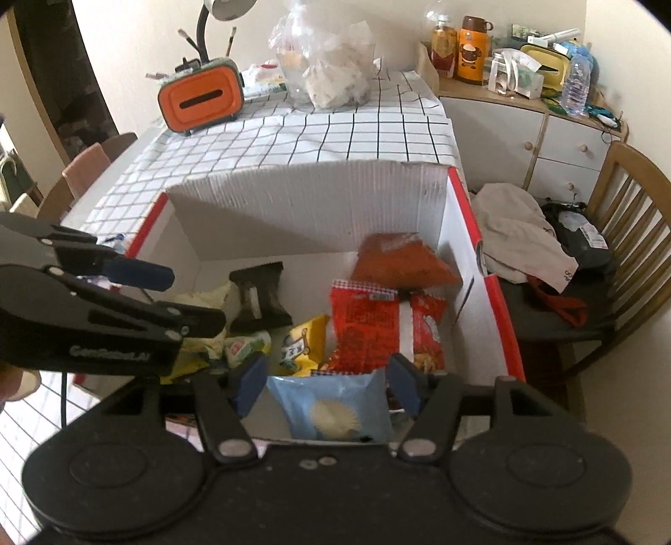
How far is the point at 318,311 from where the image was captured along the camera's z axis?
0.975ft

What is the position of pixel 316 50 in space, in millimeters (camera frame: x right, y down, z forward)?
(-25, -444, 467)

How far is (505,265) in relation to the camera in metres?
0.639

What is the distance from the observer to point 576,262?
604 millimetres

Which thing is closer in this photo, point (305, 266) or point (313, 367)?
point (313, 367)

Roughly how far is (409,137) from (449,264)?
1.068 feet

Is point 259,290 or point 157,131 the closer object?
point 259,290

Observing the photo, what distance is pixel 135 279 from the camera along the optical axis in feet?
0.580

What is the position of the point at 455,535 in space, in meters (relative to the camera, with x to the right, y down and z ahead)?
(0.019, 0.039, 0.034)

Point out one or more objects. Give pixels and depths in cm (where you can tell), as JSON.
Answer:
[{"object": "cabinet", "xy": [541, 134], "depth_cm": 59.4}, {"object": "light blue cake packet", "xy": [336, 410]}]

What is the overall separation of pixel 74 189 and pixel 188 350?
31.52 inches

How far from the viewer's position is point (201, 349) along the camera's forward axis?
0.241m

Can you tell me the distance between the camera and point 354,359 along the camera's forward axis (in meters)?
0.203

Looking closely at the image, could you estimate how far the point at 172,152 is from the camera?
57.2cm

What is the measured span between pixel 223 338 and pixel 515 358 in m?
0.222

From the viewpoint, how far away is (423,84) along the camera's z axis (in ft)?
2.153

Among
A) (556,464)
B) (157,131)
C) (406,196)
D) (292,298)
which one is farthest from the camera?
(157,131)

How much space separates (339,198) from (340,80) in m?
0.416
